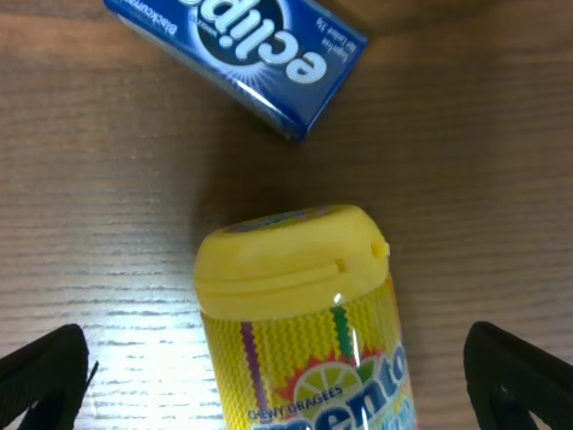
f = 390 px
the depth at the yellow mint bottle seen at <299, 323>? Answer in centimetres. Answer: 9.2 cm.
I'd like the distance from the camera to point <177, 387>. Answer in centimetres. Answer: 15.1 cm.
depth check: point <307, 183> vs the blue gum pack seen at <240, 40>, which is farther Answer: Point <307, 183>.
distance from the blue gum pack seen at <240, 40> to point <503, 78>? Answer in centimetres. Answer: 10.0 cm.
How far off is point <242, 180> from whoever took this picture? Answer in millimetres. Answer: 146 mm.
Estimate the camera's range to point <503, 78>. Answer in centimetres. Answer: 14.8 cm.
